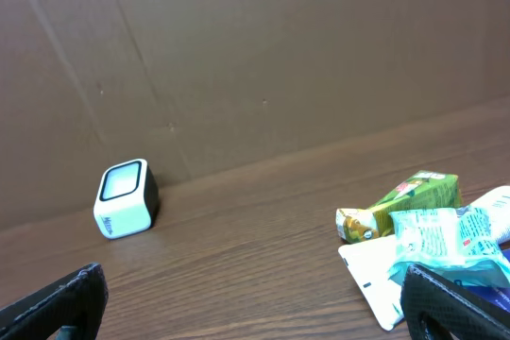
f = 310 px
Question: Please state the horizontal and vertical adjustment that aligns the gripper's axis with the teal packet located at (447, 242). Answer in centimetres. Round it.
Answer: You'd move 15 cm to the right and 7 cm down.

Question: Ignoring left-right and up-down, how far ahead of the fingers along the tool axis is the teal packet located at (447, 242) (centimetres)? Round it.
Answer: 11 cm in the pointing direction.

